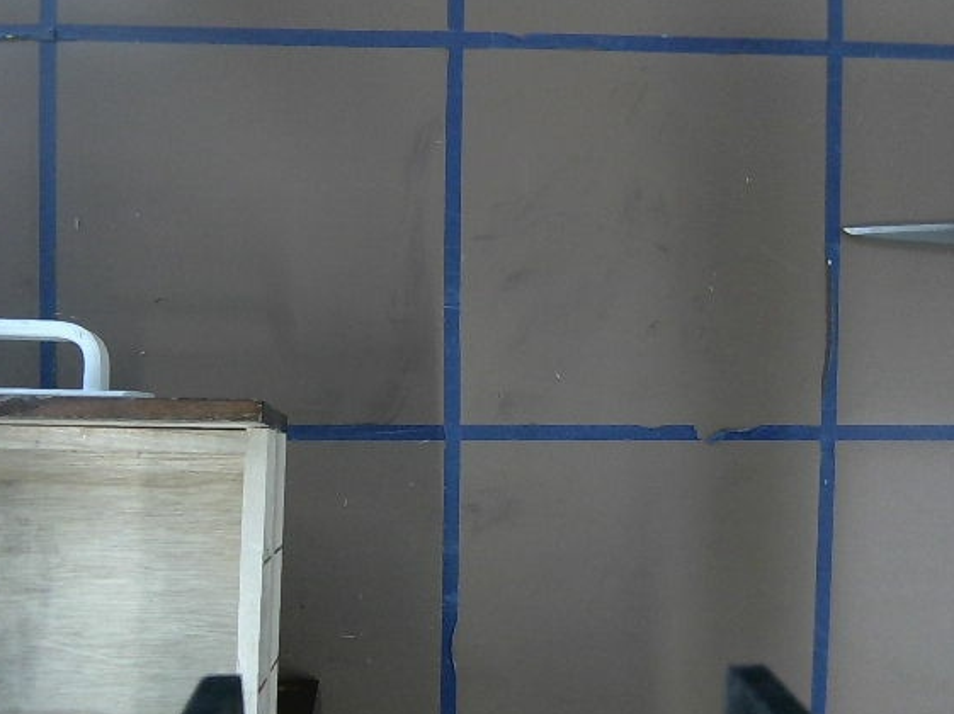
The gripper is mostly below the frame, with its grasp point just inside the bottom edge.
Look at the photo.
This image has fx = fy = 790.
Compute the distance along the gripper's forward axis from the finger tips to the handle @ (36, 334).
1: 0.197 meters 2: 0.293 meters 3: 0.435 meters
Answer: 1
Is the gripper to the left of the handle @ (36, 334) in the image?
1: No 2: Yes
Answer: 1
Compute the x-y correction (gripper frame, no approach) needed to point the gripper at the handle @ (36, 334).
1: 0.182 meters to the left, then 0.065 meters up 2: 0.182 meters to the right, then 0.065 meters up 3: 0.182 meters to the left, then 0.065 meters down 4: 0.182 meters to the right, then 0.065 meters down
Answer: 1
